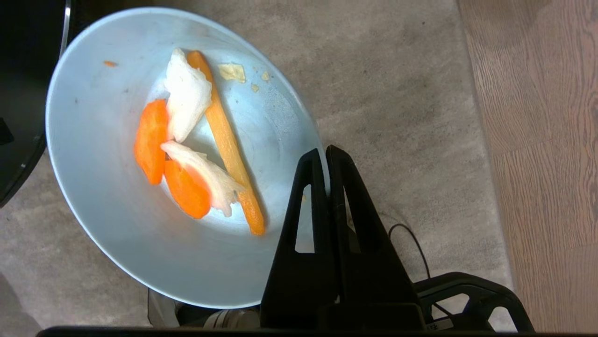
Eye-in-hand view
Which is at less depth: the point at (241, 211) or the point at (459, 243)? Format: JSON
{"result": "point at (241, 211)"}

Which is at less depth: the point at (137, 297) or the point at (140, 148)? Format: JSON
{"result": "point at (140, 148)"}

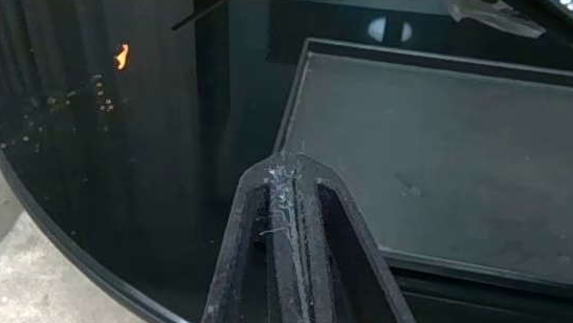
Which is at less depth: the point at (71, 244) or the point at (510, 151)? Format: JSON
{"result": "point at (71, 244)"}

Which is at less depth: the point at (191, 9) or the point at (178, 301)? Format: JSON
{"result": "point at (178, 301)"}

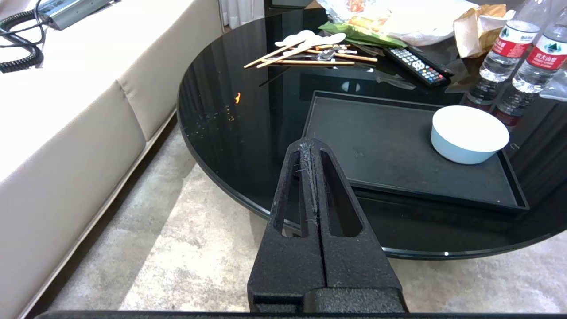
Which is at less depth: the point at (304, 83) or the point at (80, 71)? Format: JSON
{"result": "point at (304, 83)"}

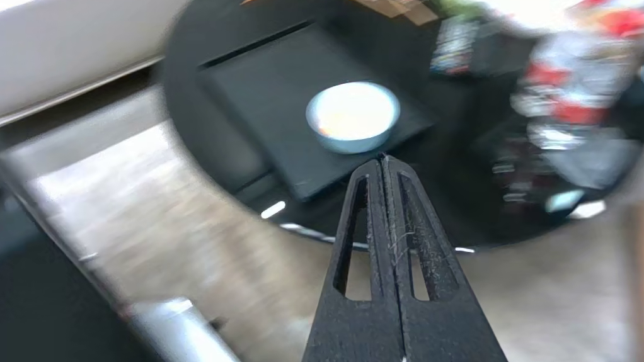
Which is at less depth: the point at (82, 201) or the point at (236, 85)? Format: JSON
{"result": "point at (236, 85)"}

